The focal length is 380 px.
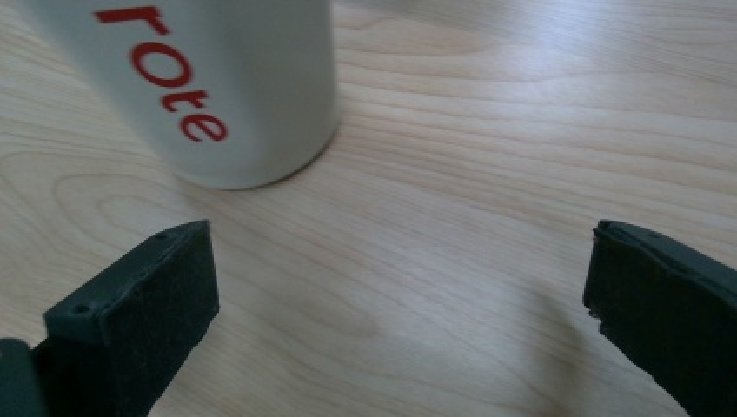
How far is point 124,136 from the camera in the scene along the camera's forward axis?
5.81 inches
